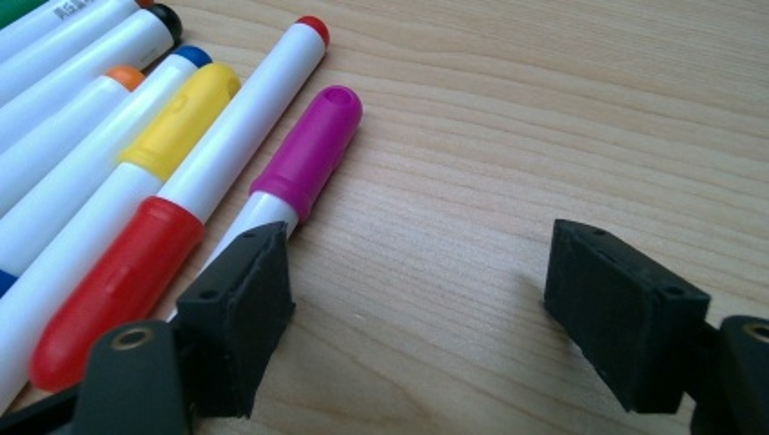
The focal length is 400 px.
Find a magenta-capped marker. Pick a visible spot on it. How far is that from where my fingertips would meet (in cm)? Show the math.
Where the fingertips would meet: pixel (415, 240), depth ≈ 11.2 cm
Magenta-capped marker: pixel (289, 183), depth ≈ 10.8 cm
Forward = object depth - fingertip depth = 10.8 - 11.2 = -0.4 cm
Right of the fingertips ≈ -3.5 cm
Down from the fingertips ≈ -1.6 cm
Straight-line distance = sqrt(forward^2 + right^2 + down^2) = sqrt((-0.4)^2 + (-3.5)^2 + (-1.6)^2) = 3.9 cm
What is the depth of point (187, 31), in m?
0.164
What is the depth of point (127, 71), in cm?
13.1
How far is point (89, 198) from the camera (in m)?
0.107
